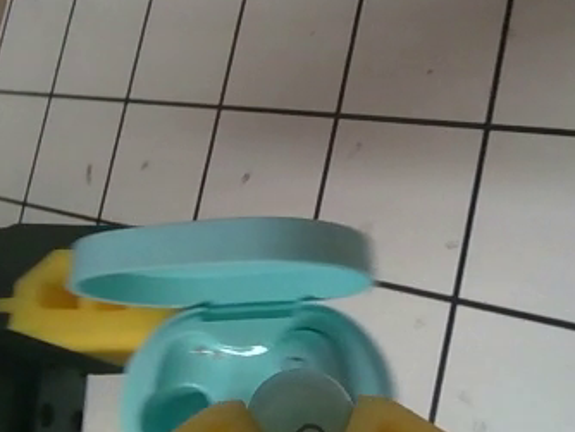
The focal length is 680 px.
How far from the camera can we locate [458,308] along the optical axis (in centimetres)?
37.8

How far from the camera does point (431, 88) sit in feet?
1.340

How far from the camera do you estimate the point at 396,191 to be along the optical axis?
0.410 m

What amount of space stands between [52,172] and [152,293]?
0.479m

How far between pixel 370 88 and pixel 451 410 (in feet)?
0.653

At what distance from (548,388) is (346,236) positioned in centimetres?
27.2

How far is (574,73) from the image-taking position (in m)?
0.364

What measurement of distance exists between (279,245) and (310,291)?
1.19 inches

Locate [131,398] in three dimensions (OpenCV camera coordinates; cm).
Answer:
(-3.3, 3.8, 14.5)

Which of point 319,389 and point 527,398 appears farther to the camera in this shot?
point 527,398

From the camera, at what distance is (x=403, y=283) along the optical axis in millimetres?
398

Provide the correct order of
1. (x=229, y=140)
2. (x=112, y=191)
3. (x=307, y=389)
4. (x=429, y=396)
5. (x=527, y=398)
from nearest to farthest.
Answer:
1. (x=307, y=389)
2. (x=527, y=398)
3. (x=429, y=396)
4. (x=229, y=140)
5. (x=112, y=191)

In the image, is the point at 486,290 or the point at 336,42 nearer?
the point at 486,290

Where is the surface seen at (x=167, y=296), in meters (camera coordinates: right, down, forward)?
(-0.026, 0.018, 0.149)

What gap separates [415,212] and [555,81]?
106 mm

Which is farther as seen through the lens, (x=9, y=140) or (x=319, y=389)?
(x=9, y=140)

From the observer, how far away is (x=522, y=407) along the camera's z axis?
0.352 metres

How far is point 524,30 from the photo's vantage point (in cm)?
38.3

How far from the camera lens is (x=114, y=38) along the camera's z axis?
0.573 m

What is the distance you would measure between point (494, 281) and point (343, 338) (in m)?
0.255

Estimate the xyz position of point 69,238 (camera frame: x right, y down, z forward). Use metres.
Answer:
(-0.051, 0.005, 0.160)

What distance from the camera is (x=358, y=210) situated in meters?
0.421

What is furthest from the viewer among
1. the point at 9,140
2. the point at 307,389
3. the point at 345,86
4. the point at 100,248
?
the point at 9,140
